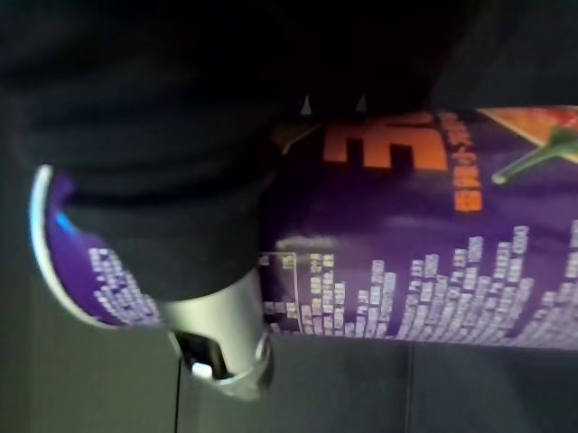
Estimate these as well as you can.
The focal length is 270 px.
The distance between the lens and the purple chips can seen at (x=416, y=244) is seven centimetres.
The vector from pixel (x=373, y=313) to the purple chips can seen at (x=416, y=244) has a length of two centimetres.
Seen from the camera, pixel (x=293, y=284) lies at a depth of seven centimetres.
The z-distance from the camera to pixel (x=475, y=215) is six centimetres.
By my estimate, pixel (x=563, y=188) is six centimetres from the camera.
The distance from the camera to pixel (x=474, y=276) comes out to seven centimetres.
Measured from the camera, pixel (x=373, y=313) is seven centimetres away.
